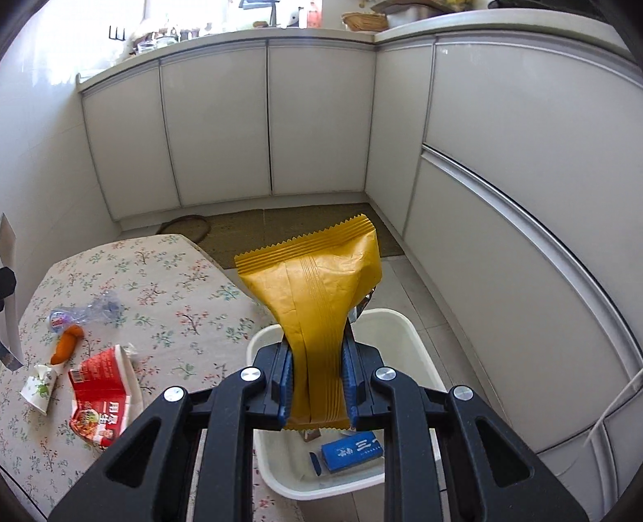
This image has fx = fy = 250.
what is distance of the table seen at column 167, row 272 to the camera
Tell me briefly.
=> Roughly 39.8 cm from the viewpoint.
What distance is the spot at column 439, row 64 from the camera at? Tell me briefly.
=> Maybe 42.5 cm.
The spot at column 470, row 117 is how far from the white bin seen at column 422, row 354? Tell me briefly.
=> Best guess: 47.0 cm.
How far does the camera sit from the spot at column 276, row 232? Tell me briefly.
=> About 96.2 cm.
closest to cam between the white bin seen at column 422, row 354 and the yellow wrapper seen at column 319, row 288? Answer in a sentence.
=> I'd say the yellow wrapper.
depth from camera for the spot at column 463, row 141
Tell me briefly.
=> 44.1 cm, roughly.
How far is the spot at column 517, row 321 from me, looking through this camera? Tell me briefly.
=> Maybe 34.8 cm.
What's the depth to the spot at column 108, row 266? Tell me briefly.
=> Roughly 38.6 cm.
